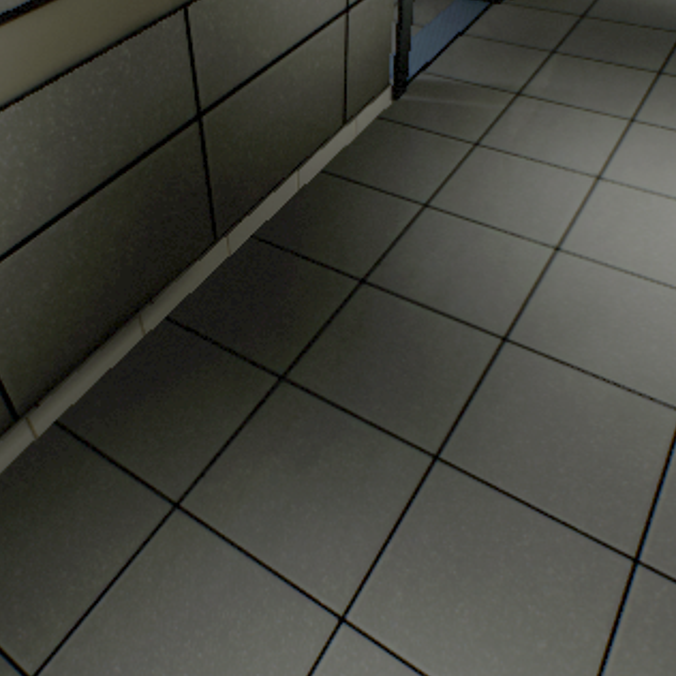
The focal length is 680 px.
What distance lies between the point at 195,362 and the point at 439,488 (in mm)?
812

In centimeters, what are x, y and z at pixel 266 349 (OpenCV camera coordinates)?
(-24, 3, 219)

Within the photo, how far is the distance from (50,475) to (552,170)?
2.21 metres

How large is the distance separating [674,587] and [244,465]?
1.05 m

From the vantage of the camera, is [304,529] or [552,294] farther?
[552,294]

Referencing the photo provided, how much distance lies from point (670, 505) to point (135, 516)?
1350 millimetres

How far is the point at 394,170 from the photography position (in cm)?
286

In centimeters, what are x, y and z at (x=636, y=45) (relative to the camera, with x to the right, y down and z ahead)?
(151, -152, 360)

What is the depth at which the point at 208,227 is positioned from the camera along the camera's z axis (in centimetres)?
232

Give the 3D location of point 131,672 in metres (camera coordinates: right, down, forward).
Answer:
(-0.47, 0.73, 1.57)

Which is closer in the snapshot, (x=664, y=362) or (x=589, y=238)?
(x=664, y=362)

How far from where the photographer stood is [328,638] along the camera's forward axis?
5.40 ft

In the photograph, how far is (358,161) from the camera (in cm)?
290

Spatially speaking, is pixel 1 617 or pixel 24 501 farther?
pixel 24 501

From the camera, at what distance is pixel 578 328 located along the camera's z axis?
7.51ft

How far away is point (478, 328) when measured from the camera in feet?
7.47

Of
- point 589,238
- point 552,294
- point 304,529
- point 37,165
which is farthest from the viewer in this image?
point 589,238

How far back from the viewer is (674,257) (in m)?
2.52

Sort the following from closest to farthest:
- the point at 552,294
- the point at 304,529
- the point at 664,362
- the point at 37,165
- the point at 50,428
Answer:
the point at 37,165 < the point at 304,529 < the point at 50,428 < the point at 664,362 < the point at 552,294

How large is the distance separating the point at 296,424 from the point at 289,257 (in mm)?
720

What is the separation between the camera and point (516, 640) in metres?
1.67

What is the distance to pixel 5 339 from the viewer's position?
1699 millimetres

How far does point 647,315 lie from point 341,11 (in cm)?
151
